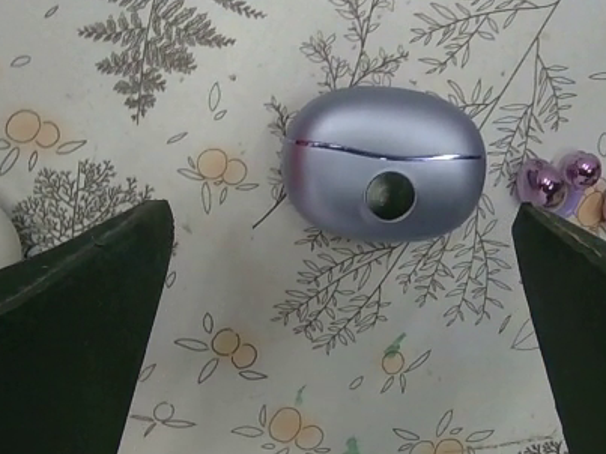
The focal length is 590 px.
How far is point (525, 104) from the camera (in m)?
0.206
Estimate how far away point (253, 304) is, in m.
0.200
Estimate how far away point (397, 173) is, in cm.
17.3
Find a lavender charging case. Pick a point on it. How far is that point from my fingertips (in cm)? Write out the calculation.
Where the fingertips would meet: pixel (343, 216), depth ≈ 14.9 cm
Lavender charging case: pixel (382, 163), depth ≈ 17.3 cm
Forward = object depth - fingertip depth = 17.3 - 14.9 = 2.4 cm
Right of the fingertips ≈ 1.1 cm
Down from the fingertips ≈ -1.3 cm
Straight-line distance = sqrt(forward^2 + right^2 + down^2) = sqrt(2.4^2 + 1.1^2 + (-1.3)^2) = 2.9 cm
